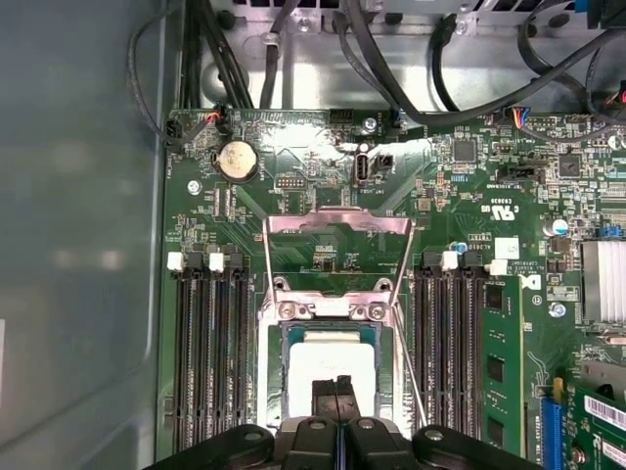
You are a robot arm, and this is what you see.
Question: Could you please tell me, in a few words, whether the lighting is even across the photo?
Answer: No, some metal parts show bright glare.

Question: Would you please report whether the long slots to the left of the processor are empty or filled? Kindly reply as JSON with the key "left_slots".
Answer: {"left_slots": "empty"}

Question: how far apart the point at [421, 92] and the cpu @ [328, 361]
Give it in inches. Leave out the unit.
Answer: 6.3

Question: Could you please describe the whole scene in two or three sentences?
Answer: The photo looks down on a green circuit board inside a grey metal case, with a processor in a metal frame near the middle and long dark slots on both sides of it. Dark cables run across the top, and a round silver coin battery sits towards the upper left of the board. A black gripper reaches in from the bottom edge.

